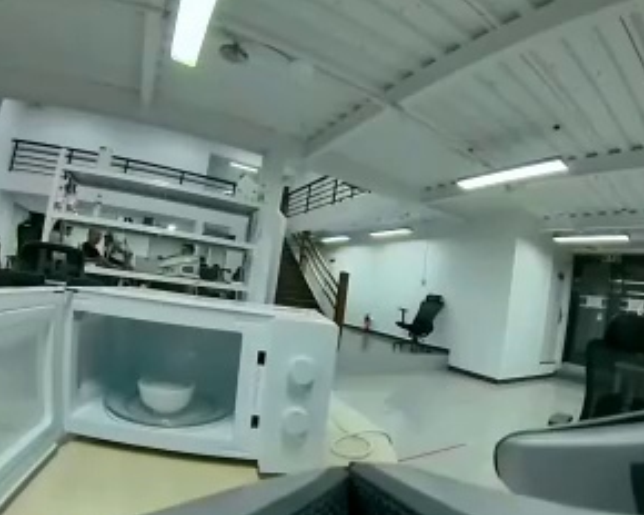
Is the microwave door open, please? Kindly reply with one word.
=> Yes
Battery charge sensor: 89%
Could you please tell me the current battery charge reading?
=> The battery charge reading is 89%.
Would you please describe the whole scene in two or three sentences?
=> A white microwave stands open on a pale yellowish surface, with a white bowl resting on its glass turntable. Behind it are white shelves, a staircase with dark railings and a white-walled room with black office chairs. Long bright lights hang from the ceiling, and grey parts of the gripper appear along the bottom edge.
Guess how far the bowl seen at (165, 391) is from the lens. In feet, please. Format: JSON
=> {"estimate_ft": 1.7}
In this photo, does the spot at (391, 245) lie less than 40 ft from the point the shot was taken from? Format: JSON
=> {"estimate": true}
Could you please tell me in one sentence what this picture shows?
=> The picture shows an open white microwave with a small white bowl inside it, set in a large, bright indoor space with shelves, a staircase and office chairs.
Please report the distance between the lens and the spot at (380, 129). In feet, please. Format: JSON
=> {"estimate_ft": 11.5}
